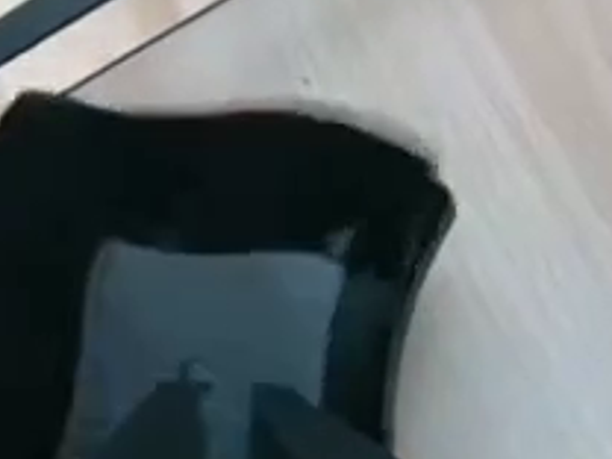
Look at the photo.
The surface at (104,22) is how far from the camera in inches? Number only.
16.2
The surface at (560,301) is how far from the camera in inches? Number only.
7.3
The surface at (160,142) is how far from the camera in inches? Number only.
7.2
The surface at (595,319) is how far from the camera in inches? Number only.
7.2
